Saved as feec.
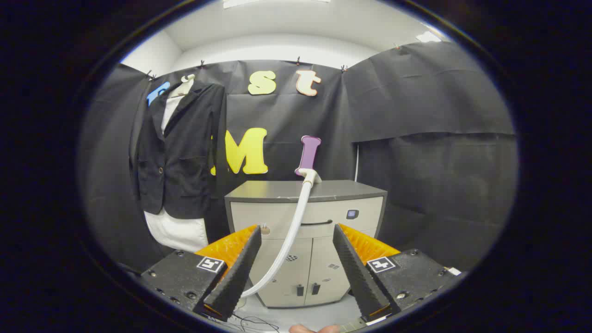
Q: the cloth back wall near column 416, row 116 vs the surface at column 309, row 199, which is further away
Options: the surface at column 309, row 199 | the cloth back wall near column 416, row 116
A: the cloth back wall near column 416, row 116
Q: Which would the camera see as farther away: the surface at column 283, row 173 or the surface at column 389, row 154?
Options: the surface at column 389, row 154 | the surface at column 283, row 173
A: the surface at column 283, row 173
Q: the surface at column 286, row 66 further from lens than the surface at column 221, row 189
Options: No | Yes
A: Yes
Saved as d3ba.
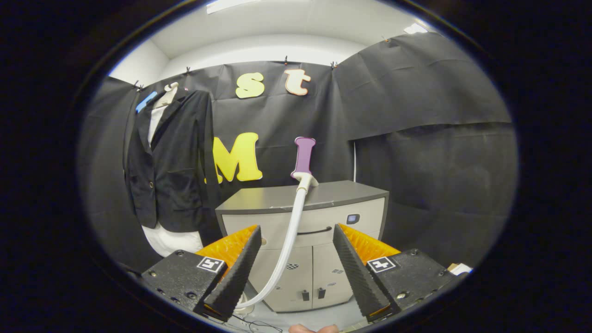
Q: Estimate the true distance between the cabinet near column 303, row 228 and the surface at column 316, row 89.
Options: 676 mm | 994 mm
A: 994 mm
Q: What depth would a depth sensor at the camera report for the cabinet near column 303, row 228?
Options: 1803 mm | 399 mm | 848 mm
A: 399 mm
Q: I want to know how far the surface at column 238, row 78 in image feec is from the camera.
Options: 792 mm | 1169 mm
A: 792 mm
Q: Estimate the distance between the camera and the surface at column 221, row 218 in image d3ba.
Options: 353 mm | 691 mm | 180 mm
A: 353 mm
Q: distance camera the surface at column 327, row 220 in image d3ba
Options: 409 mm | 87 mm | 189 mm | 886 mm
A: 409 mm
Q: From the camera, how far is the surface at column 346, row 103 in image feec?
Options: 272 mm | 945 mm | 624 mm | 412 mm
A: 945 mm
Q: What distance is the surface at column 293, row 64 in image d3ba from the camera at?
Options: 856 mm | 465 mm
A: 856 mm
